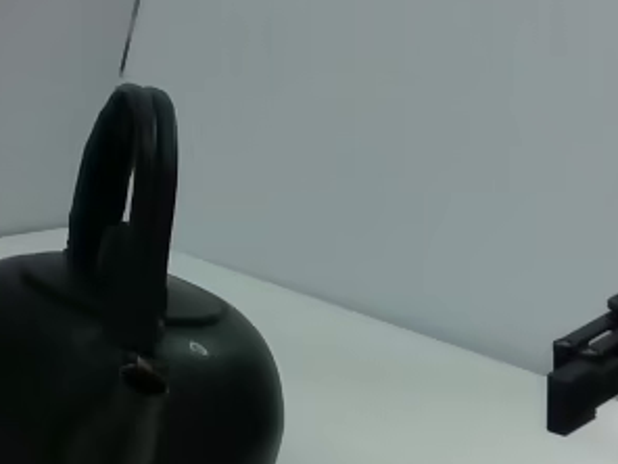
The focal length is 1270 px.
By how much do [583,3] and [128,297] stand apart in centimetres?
51.3

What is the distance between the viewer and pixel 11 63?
0.781m

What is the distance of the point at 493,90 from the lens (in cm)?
84.2

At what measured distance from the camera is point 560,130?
2.733ft

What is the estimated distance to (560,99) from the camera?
2.724ft

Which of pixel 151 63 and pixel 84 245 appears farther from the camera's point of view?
pixel 151 63

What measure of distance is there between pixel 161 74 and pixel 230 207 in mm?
109

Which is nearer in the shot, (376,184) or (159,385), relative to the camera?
(159,385)

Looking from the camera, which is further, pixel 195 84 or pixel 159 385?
pixel 195 84

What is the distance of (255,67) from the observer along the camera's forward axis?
892 millimetres

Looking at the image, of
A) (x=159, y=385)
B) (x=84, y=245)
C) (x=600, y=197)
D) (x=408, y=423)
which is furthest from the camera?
(x=600, y=197)

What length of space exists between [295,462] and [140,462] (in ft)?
0.634

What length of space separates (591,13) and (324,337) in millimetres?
259

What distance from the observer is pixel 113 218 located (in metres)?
0.456

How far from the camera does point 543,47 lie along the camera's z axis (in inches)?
32.67

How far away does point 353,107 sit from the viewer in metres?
0.873

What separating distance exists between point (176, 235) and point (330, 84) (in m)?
0.159

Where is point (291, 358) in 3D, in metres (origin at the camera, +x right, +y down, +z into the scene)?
(-0.010, 0.072, 0.725)

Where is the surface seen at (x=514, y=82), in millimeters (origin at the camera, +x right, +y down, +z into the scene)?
(130, -95, 837)

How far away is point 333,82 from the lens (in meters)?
0.875

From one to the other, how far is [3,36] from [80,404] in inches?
17.38

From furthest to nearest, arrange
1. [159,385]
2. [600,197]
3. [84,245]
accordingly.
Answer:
1. [600,197]
2. [84,245]
3. [159,385]

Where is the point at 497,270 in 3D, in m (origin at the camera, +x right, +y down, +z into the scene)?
(0.124, 0.026, 0.855)
